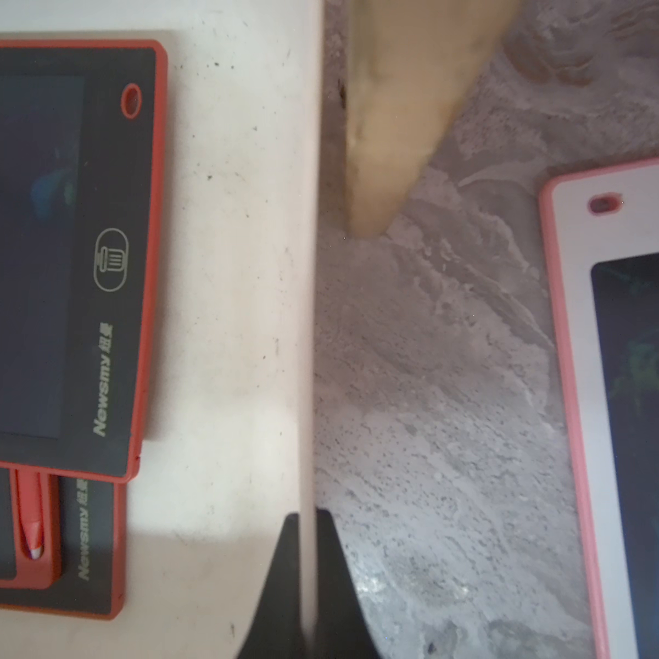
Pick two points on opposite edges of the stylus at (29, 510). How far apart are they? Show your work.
Actual size ≈ 3.2 cm
Edge pixels: (28, 471), (32, 558)
Apparent size = √((32 - 28)² + (558 - 471)²) = 87 px
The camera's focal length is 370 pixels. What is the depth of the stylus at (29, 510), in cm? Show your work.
Distance from the camera = focal length · actual size / apparent size = 370 · 3.2 / 87 = 13.6 cm
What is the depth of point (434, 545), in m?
0.138
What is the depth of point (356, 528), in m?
0.141
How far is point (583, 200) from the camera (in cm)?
12.5
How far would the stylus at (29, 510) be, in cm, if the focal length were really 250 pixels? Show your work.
Distance from the camera = focal length · actual size / apparent size = 250 · 3.2 / 87 = 9.2 cm
